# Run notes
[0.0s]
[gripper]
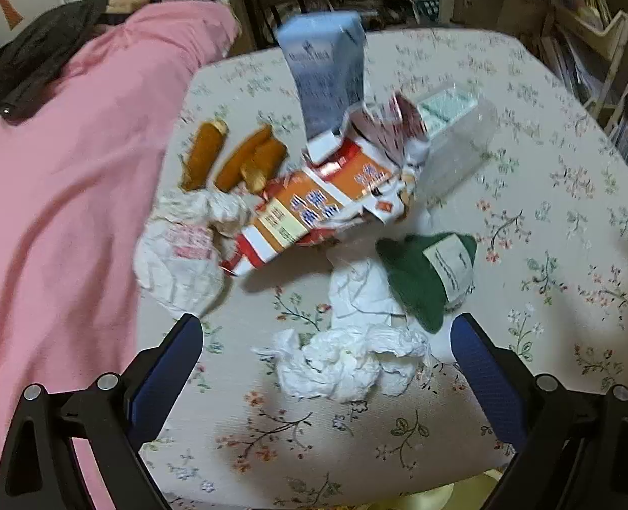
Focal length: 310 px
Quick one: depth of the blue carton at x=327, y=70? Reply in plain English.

15.8 centimeters or so.

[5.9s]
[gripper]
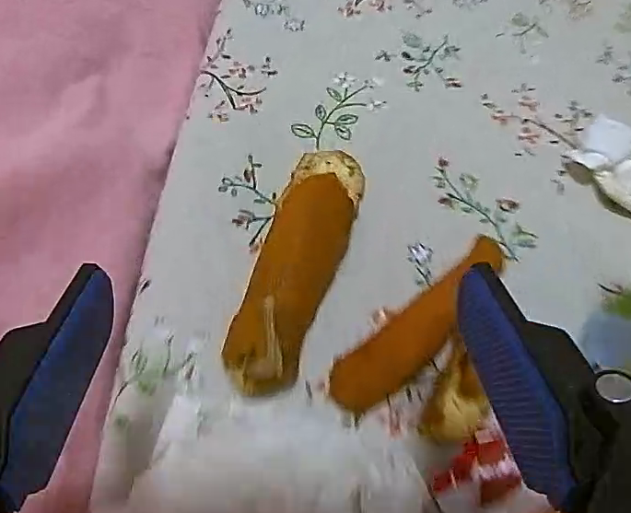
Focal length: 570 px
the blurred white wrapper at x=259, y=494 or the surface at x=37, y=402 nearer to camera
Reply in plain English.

It looks like the surface at x=37, y=402 is nearer.

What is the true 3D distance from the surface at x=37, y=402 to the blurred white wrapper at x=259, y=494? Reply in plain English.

I'd say 7.5 centimeters.

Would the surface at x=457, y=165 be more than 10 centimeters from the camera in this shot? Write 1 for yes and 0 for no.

1

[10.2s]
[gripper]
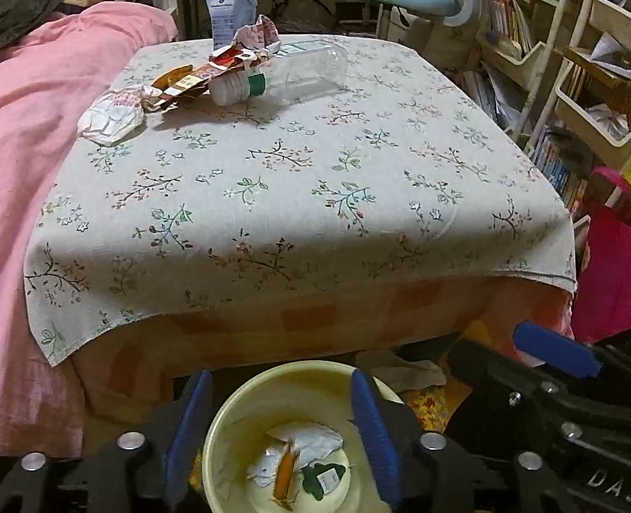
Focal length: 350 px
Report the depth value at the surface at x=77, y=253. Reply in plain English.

Looks like 20.4 centimeters.

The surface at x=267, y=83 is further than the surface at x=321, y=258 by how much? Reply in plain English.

About 8.1 centimeters further away.

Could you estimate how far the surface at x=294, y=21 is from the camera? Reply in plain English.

Somewhere near 146.1 centimeters.

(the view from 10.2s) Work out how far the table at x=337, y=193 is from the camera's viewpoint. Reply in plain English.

Its depth is about 25.9 centimeters.

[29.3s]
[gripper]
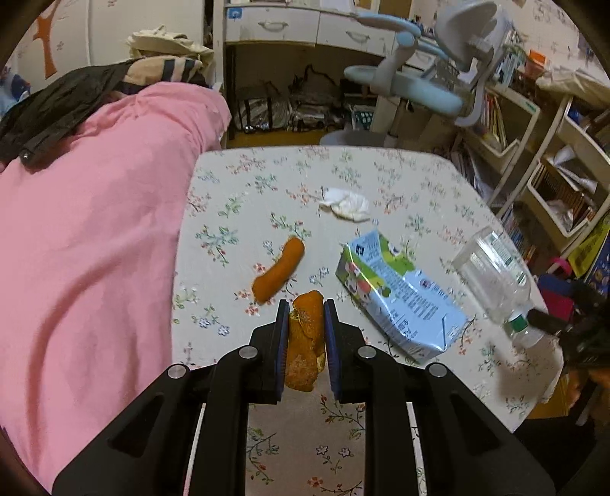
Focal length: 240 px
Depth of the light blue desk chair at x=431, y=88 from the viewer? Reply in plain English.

The depth is 49.3 centimeters.

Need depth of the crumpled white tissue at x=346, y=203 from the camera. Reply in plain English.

Maybe 27.8 centimeters.

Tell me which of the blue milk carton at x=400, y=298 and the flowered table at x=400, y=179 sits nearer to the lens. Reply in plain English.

The blue milk carton, it seems.

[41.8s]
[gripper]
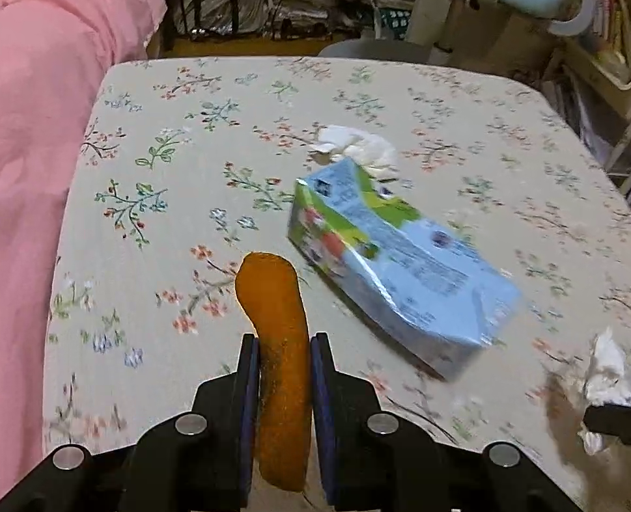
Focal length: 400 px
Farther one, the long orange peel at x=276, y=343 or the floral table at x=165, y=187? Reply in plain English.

It would be the floral table.

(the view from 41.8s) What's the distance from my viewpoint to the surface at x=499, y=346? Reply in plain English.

21.8 centimeters or so.

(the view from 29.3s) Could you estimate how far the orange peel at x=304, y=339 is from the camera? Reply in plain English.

10.0 centimeters.

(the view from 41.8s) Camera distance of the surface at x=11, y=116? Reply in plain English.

About 21.9 centimeters.

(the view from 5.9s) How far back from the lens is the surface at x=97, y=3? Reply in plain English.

It's 22.2 centimeters away.

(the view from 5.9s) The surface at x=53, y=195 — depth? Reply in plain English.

The surface at x=53, y=195 sits about 18.2 centimeters away.

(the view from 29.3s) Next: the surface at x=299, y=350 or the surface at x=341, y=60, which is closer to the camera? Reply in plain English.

The surface at x=299, y=350 is the nearer one.

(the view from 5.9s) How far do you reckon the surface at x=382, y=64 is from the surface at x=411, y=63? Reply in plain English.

My estimate is 1.4 centimeters.

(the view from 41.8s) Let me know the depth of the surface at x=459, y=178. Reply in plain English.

Depth: 30.3 centimeters.

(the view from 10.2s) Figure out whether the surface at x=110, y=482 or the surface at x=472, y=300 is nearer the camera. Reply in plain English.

The surface at x=110, y=482.

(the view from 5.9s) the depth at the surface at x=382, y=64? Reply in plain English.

Around 25.0 centimeters.

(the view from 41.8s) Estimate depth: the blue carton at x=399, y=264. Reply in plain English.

Around 19.5 centimeters.

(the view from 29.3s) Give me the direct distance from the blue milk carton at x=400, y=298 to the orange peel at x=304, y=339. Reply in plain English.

~11.5 centimeters

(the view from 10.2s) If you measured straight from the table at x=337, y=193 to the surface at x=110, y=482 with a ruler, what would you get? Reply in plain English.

My estimate is 23.6 centimeters.

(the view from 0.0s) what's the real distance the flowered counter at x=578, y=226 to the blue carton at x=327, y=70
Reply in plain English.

Around 23.8 centimeters.

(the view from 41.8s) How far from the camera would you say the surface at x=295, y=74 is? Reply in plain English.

Roughly 34.7 centimeters from the viewpoint.

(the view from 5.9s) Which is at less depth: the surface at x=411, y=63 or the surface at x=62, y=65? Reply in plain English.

I'd say the surface at x=62, y=65.

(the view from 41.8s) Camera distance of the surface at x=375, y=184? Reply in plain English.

22.7 centimeters, roughly.

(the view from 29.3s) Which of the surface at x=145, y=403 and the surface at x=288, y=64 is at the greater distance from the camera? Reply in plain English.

The surface at x=288, y=64 is farther.

